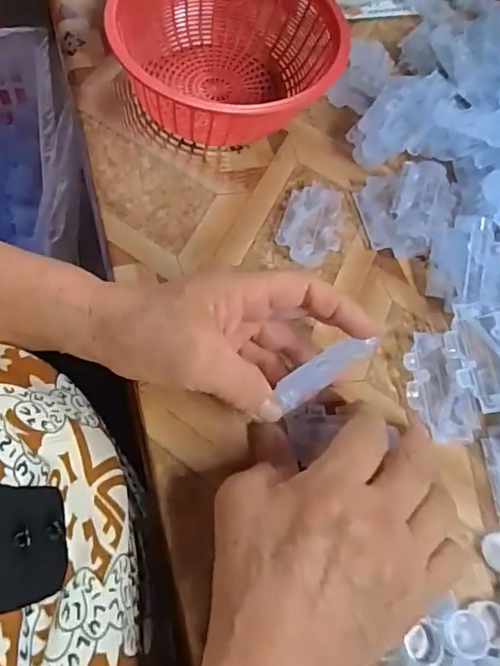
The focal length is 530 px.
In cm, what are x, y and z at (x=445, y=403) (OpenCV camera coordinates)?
(12.3, 3.7, 38.5)

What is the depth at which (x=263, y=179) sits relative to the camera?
0.418 meters

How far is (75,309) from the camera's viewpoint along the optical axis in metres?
0.289

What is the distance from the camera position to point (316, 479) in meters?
0.286

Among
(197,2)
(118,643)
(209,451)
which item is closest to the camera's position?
(118,643)

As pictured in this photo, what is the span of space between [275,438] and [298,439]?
14mm

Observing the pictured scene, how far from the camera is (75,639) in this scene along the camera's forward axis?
261 millimetres

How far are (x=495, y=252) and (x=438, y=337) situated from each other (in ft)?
0.233

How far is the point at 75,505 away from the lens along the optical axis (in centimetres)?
27.4

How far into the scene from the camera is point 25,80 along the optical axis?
85.4 cm

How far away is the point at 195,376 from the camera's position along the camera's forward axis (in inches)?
11.21

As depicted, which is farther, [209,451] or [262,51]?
[262,51]

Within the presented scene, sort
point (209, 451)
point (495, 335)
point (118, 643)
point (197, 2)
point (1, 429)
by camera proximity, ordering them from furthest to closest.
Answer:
1. point (197, 2)
2. point (495, 335)
3. point (209, 451)
4. point (118, 643)
5. point (1, 429)

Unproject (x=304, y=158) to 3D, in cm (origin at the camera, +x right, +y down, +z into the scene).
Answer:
(4.3, -15.0, 43.1)

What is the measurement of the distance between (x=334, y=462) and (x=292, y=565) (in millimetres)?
50

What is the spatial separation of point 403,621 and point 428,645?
0.066 metres

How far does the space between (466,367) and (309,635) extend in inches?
7.36

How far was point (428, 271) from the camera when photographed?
41.6 cm

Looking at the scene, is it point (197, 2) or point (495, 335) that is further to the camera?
point (197, 2)

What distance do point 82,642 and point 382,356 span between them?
24.0 centimetres

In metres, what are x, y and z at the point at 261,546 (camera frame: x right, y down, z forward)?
(0.001, 0.093, 0.277)

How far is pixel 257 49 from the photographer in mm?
451

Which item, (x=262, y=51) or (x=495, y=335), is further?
(x=262, y=51)
